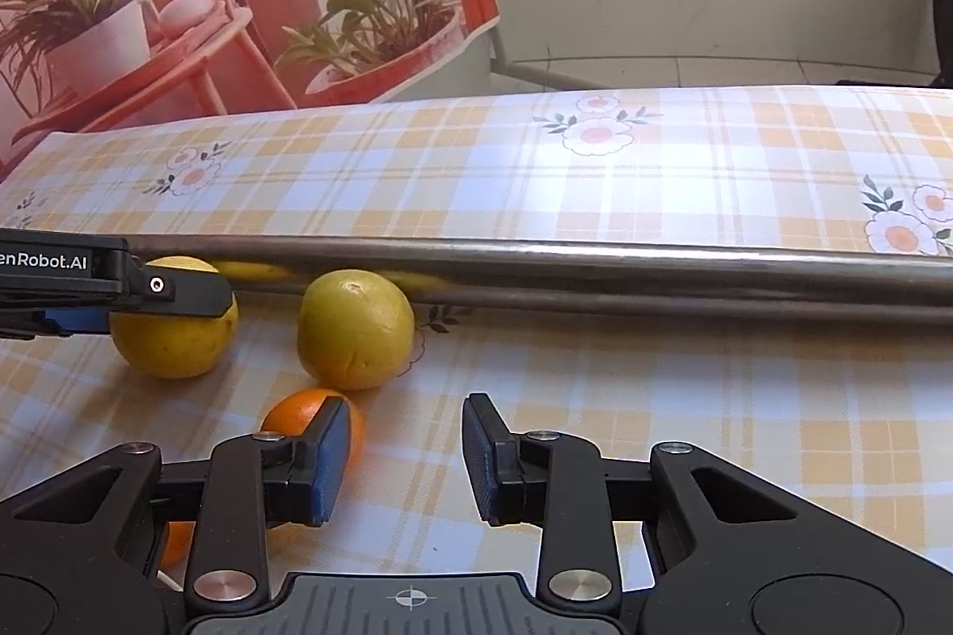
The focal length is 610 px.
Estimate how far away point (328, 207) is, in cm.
33.0
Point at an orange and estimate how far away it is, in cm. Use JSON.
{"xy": [290, 411], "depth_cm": 19.7}
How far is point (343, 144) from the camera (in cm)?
37.4
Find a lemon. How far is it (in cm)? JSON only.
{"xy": [352, 321], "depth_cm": 21.4}
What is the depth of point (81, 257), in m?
0.173
